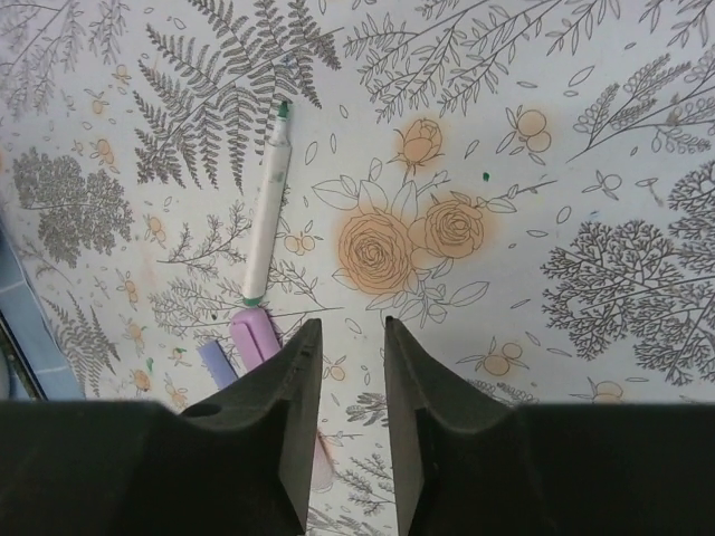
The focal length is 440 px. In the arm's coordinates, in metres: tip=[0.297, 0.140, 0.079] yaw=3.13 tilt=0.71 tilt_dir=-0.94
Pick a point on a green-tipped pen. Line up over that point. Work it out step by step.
Green-tipped pen: at (268, 200)
Where the gripper would land: (421, 273)
Gap right in the picture ≈ -0.083 m
Gap up in the picture ≈ 0.028 m
Picture right, in the arm's axes = (cos(yaw), sin(yaw)) = (cos(3.13), sin(3.13)) = (-1.000, 0.012)
Picture up, in the arm's axes = (-sin(yaw), cos(yaw)) = (-0.012, -1.000)
Move = gap right × picture right + gap up × picture up = -0.083 × (-1.000, 0.012) + 0.028 × (-0.012, -1.000) = (0.083, -0.029) m
New position = tip + move = (0.297, 0.140) + (0.083, -0.029) = (0.380, 0.111) m
Length of the move = √(0.083² + (-0.029)²) = 0.088 m
Lined up before moving (within 0.02 m)? 0.088 ≥ 0.02, so no
